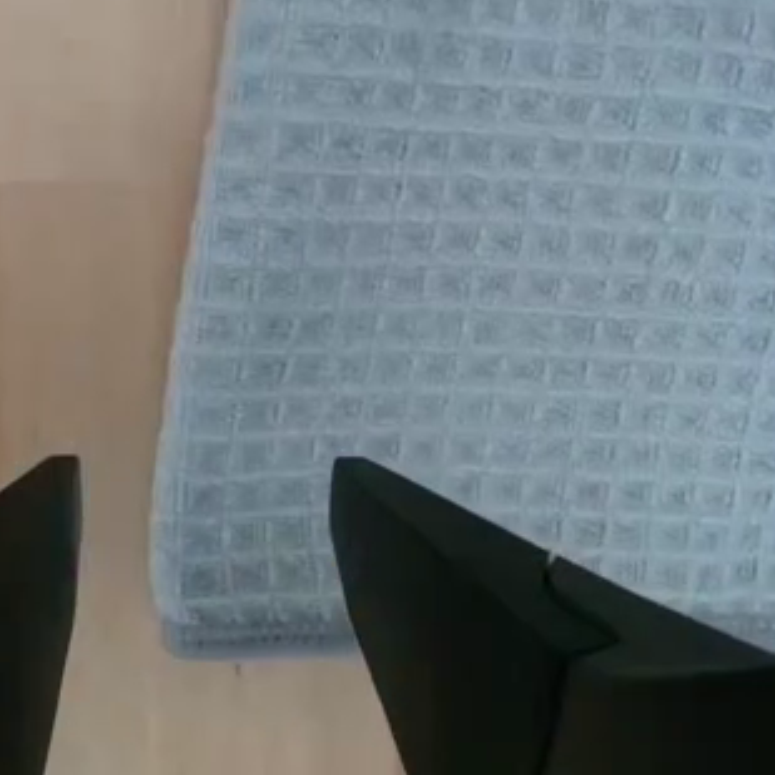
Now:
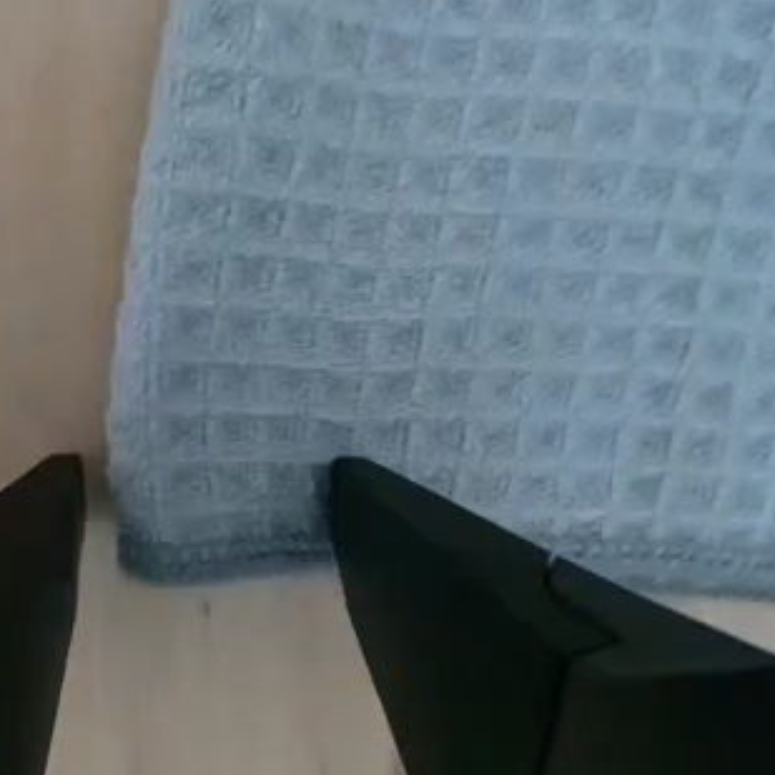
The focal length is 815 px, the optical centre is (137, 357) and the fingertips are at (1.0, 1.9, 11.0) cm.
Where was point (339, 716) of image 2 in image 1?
[358, 771]
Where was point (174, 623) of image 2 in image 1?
[210, 688]
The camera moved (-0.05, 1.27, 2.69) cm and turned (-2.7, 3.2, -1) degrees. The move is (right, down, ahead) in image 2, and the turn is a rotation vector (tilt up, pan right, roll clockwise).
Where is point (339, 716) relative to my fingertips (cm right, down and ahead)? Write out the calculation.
Match in image 1: (358, 771)
Lens distortion: small
Corrected for the turn = (358, 771) rotated by (2.7, -3.2, 1) degrees = (299, 722)
Parallax in x = 299 - 339 = -40 px
Pixels from centre = 299 - 137 = 162 px
Depth = (focal length · move right - pixels from centre · move ahead) / parallax = (815 · (-0.05) - 162 · 2.69) / (-40) = (-40.75 - 435.78) / (-40) = -476.53 / (-40) = 11.9 cm
Right of the camera = (x - centre x) · depth / focal length = (339 - 137) · 11.9 / 815 = 2.9 cm
Down from the camera = (y - centre y) · depth / focal length = (716 - 357) · 11.9 / 815 = 5.2 cm
From the fingertips = (right, down, depth) - fingertips = (2.9, 5.2, 11.9) - (1.0, 1.9, 11.0) = (1.9, 3.3, 0.9) cm
Between the fingers? no
